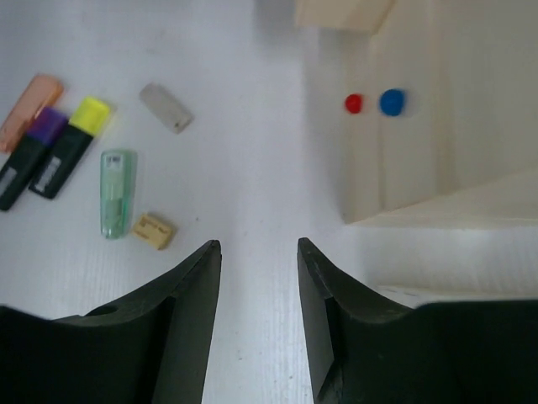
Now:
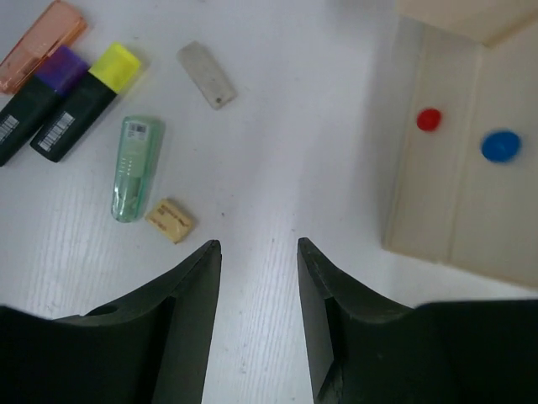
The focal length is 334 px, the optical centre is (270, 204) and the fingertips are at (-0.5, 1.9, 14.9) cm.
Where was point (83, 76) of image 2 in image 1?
[64, 127]
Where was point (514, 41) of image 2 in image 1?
[388, 24]
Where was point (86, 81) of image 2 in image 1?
[67, 130]
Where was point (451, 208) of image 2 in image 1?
[378, 166]
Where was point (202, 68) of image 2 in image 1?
[159, 103]
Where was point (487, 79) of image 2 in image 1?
[380, 57]
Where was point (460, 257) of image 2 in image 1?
[388, 203]
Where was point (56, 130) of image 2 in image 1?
[48, 173]
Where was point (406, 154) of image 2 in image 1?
[346, 138]
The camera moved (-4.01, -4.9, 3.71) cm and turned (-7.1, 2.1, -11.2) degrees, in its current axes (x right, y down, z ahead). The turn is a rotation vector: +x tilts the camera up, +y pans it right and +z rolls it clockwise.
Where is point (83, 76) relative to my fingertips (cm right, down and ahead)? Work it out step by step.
Match in image 1: (64, 127)
Lens distortion: small
Corrected for the turn = (64, 127) rotated by (7.1, -2.1, 11.2) degrees = (61, 36)
Parallax in y = 36 - 76 = -40 px
Pixels from centre = 36 - 204 = -168 px
Depth = (focal length * move down - pixels from centre * move ahead) / parallax = (334 * (-4.9) - (-168) * 3.71) / (-40) = (-1636.6 - (-623.28)) / (-40) = -1013.32 / (-40) = 25.3 cm
Right of the camera ≈ -14.4 cm
Down from the camera ≈ -9.8 cm
Offset = (right, down, depth) - fingertips = (-14.4, -9.8, 25.3) - (-0.5, 1.9, 14.9) = (-13.9, -11.7, 10.4) cm
Between the fingers? no
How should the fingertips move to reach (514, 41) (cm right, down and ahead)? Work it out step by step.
Match in image 1: (388, 24)
Lens distortion: small
Corrected for the turn = (388, 24) rotated by (7.1, -2.1, 11.2) degrees = (421, -2)
Parallax in x = 421 - 514 = -93 px
Pixels from centre = 421 - 270 = 151 px
Depth = (focal length * move right - pixels from centre * move ahead) / parallax = (334 * (-4.01) - 151 * 3.71) / (-93) = (-1339.34 - 560.21) / (-93) = -1899.55 / (-93) = 20.4 cm
Right of the camera ≈ 15.1 cm
Down from the camera ≈ -10.1 cm
Offset = (right, down, depth) - fingertips = (15.1, -10.1, 20.4) - (-0.5, 1.9, 14.9) = (15.6, -12.0, 5.5) cm
Between the fingers? no
